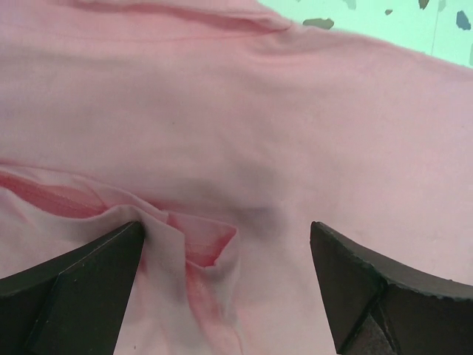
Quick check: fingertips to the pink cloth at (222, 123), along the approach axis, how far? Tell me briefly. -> The approach-axis offset between the TCP and the pink cloth at (222, 123) is 4.9 cm.
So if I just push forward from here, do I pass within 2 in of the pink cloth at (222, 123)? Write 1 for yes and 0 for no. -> 1
